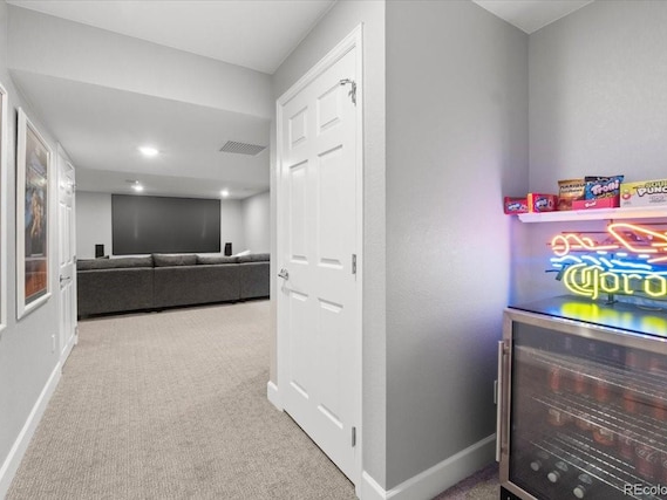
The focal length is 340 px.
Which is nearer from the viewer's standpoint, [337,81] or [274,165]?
[337,81]

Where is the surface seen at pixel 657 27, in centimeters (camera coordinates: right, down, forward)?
(146, -101, 158)

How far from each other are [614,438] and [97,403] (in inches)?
119

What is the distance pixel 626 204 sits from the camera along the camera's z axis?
149 centimetres

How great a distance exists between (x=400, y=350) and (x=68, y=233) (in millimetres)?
3778

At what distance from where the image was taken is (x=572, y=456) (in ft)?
4.57

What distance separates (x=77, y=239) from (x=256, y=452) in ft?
26.3

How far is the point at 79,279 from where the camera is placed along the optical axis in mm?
4815

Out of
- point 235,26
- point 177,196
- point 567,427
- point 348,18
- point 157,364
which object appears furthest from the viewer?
point 177,196

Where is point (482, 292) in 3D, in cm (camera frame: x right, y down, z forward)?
(77, 22, 180)

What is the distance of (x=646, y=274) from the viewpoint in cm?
143

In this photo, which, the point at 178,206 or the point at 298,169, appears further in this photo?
the point at 178,206

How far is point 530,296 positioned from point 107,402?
2.96m

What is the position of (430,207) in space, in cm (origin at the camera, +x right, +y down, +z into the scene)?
(45, -20, 159)

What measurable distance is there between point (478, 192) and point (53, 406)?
315cm

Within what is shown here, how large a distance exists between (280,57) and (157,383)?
8.84 ft

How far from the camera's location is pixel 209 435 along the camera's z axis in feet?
6.81

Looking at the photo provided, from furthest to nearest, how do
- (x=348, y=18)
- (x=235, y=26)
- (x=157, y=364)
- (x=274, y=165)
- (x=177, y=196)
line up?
(x=177, y=196) > (x=157, y=364) > (x=274, y=165) > (x=235, y=26) > (x=348, y=18)

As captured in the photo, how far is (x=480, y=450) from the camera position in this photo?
1791 millimetres

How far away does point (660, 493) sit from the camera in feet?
3.85

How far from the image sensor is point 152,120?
2.65m

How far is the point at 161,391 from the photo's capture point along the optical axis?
2657 millimetres

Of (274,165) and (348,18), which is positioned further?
(274,165)
